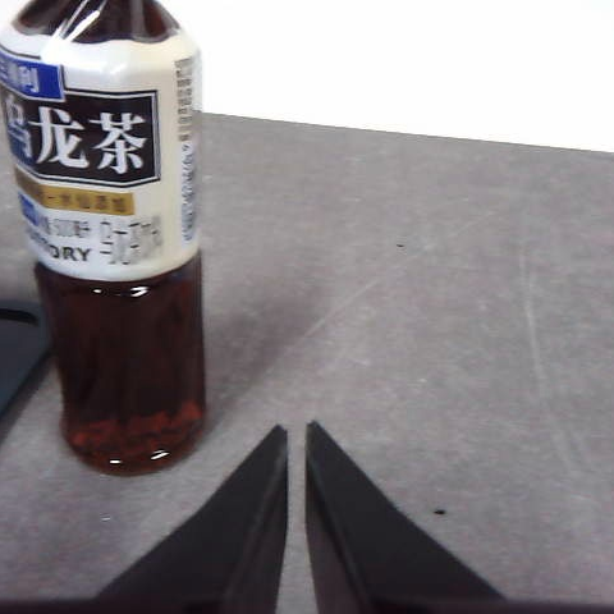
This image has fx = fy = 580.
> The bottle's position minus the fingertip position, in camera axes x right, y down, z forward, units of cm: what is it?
(-5.5, -9.3, 3.7)
